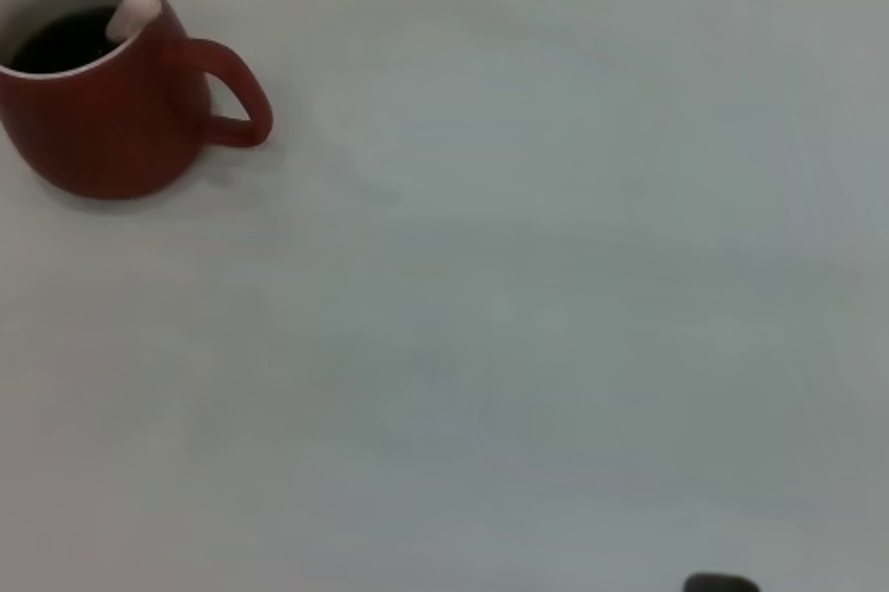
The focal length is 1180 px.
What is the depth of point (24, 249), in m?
0.577
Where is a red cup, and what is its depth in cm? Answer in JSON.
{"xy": [98, 117], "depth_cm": 53.9}
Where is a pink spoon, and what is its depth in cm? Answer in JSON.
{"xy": [140, 10], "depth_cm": 52.3}
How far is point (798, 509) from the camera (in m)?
0.506
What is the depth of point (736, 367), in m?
0.541
